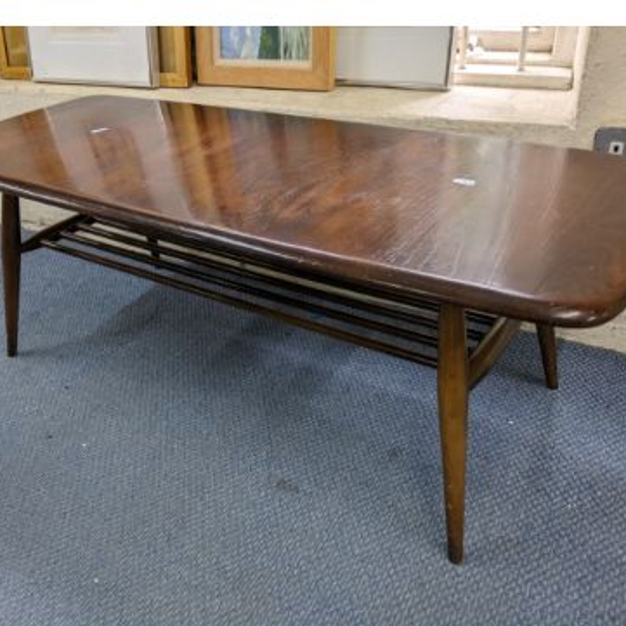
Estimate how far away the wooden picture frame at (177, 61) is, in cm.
207.2
